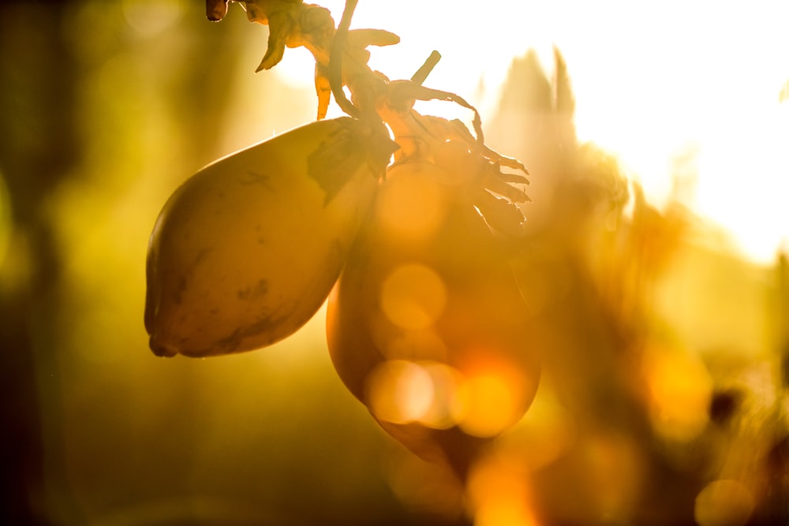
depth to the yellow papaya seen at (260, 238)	37 centimeters
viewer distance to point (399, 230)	39 centimeters
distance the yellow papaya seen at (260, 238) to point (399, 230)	7 centimeters
